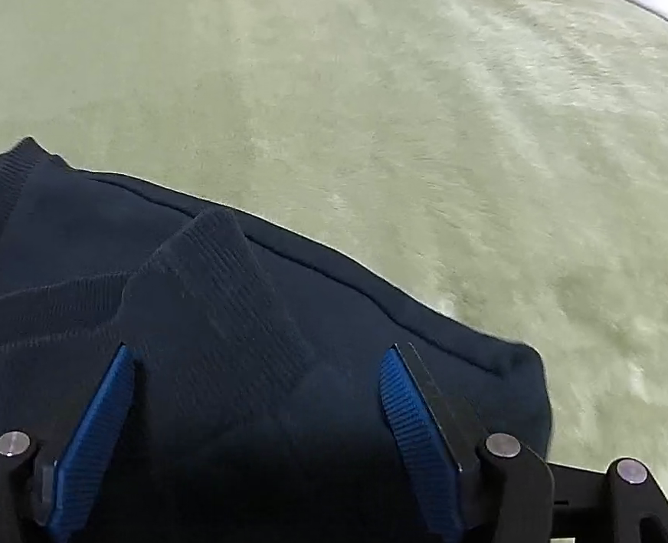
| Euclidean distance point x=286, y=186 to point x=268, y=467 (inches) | 4.3 |
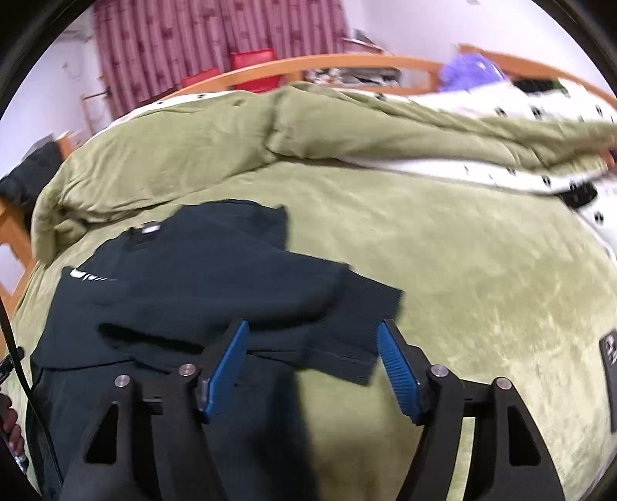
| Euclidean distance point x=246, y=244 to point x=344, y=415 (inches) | 8.4 |
